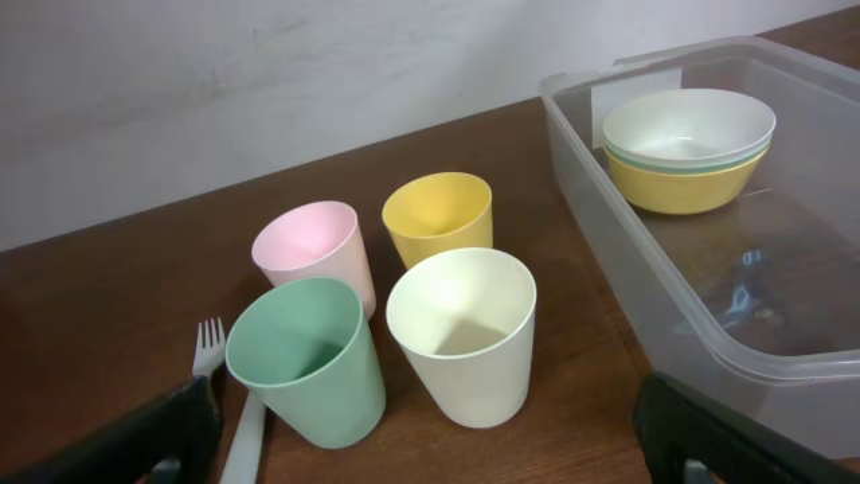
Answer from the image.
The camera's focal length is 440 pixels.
Which direction, right or left, should a viewer glance to move from the yellow cup at <437, 210> over to the green cup at <303, 362> in this picture?
=> Left.
If I push the yellow bowl at <676, 194> from its left side, will it move toward the centre or away from the centre of the photo?
=> Away from the centre.
